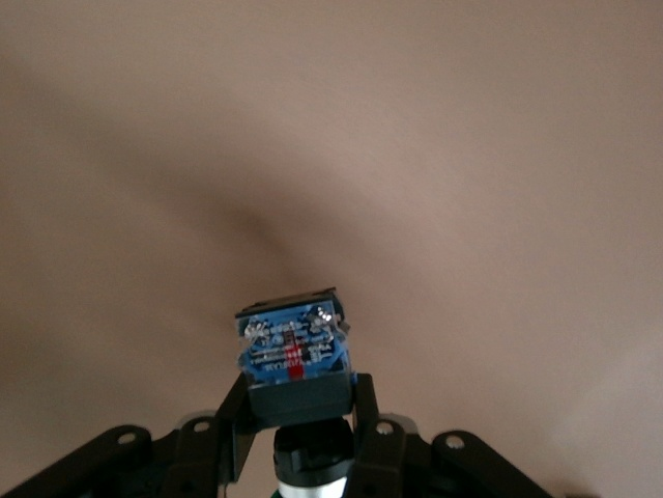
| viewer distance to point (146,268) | 28 cm. |
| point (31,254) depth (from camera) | 28 cm. |
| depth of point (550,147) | 27 cm. |
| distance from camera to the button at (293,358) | 13 cm. |
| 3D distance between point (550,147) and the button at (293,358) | 24 cm. |
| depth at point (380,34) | 26 cm. |
